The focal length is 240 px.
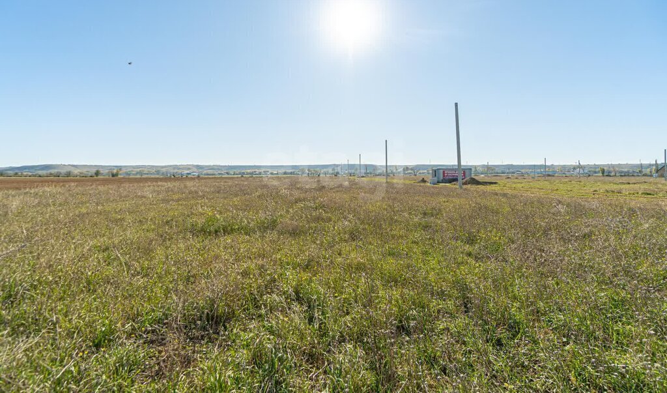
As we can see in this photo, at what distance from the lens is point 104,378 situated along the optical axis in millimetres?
2254

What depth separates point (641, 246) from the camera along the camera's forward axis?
228 inches

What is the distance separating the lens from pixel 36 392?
79.0 inches

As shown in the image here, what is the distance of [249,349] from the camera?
2830 mm

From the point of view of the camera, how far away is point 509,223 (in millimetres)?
8562

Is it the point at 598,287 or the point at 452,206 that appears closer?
the point at 598,287

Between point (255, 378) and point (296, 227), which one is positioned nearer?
point (255, 378)

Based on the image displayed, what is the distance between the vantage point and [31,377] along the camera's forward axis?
212cm

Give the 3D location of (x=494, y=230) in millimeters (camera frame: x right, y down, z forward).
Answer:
(5188, 1095, 7723)

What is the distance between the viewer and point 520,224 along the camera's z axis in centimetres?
828

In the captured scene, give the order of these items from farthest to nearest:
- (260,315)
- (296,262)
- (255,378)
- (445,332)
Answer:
1. (296,262)
2. (260,315)
3. (445,332)
4. (255,378)

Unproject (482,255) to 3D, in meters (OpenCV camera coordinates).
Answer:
(3.61, 1.43, 5.78)

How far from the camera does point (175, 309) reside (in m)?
3.41

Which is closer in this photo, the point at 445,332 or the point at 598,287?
the point at 445,332

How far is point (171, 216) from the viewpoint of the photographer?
10.1 meters

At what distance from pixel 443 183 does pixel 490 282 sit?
4771 centimetres

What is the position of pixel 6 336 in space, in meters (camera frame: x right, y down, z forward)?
(-3.78, 1.62, 2.76)

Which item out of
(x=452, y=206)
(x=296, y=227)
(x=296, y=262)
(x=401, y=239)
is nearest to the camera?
(x=296, y=262)

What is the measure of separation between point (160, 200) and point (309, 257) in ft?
48.0

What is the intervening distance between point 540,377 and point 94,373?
4.40m

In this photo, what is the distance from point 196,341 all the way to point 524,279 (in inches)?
215

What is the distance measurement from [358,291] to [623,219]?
35.6 feet

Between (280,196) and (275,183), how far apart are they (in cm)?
1954
